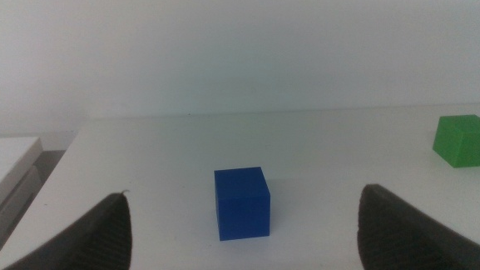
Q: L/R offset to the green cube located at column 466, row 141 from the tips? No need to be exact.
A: My estimate is 28 cm to the right.
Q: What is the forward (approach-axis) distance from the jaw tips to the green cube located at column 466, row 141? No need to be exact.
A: Estimated 31 cm.
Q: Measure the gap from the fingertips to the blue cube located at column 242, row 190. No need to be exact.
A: 24 cm.
